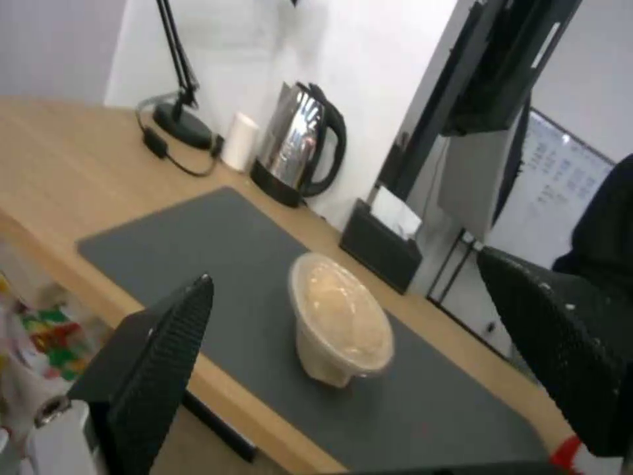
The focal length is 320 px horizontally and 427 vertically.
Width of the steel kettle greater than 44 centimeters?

No.

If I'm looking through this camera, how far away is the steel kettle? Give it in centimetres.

Approx. 78.5 centimeters.

